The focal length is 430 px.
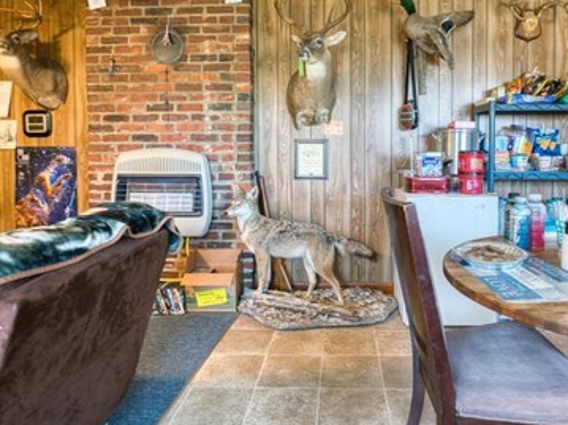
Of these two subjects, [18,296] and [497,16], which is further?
[497,16]

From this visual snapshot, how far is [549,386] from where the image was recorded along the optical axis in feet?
3.79

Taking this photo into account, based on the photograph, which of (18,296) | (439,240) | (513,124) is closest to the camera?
(18,296)

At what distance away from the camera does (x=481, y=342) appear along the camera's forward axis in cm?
144

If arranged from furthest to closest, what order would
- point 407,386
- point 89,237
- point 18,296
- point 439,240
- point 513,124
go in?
1. point 513,124
2. point 439,240
3. point 407,386
4. point 89,237
5. point 18,296

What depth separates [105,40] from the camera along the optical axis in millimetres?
3290

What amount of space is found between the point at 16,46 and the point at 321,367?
3109 millimetres

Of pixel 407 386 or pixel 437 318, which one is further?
pixel 407 386

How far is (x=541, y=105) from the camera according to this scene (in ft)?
8.54

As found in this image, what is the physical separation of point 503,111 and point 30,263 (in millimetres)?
2850

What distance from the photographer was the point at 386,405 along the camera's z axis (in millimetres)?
2003

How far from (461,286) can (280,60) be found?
2464mm

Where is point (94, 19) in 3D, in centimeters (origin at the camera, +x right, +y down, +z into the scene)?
(-143, -149, 328)

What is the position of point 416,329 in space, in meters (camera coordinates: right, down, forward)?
(0.44, 0.37, 1.39)

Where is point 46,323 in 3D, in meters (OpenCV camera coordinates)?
(-0.57, 0.26, 1.15)

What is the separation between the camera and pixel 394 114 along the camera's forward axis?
10.4 ft

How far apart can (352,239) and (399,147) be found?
0.80 metres

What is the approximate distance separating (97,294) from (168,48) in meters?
2.33

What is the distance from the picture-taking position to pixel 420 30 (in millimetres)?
2798

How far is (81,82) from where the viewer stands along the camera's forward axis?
3.59m

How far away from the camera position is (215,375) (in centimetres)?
235

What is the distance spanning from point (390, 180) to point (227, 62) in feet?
5.06
